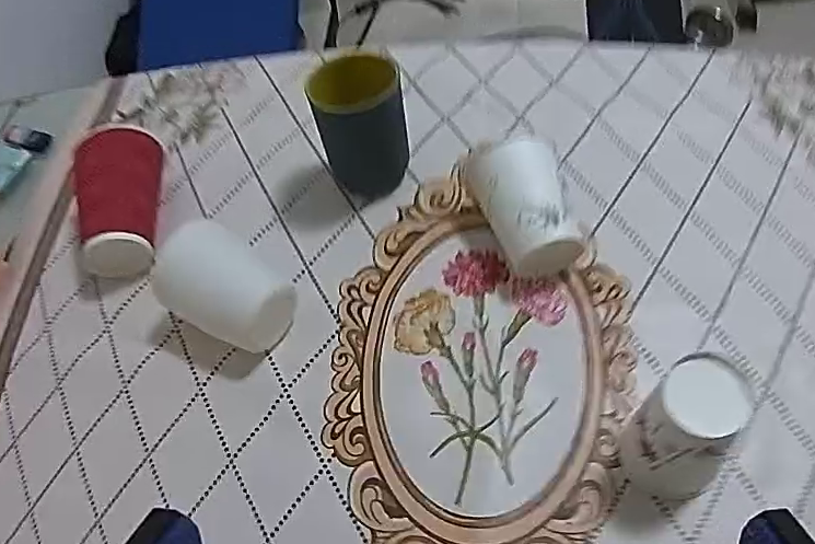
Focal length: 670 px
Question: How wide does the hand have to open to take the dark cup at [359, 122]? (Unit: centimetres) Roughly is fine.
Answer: 7 cm or so.

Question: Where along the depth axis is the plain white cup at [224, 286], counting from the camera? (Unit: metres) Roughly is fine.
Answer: It's roughly 0.46 m from the lens.

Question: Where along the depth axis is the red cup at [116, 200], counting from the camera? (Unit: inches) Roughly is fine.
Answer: About 20 in.

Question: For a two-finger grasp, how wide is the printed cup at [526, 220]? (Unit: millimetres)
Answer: It measures about 61 mm.

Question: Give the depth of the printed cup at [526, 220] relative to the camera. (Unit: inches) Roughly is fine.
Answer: 19 in, roughly.

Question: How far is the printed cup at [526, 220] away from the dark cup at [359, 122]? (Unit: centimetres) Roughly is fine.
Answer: roughly 15 cm

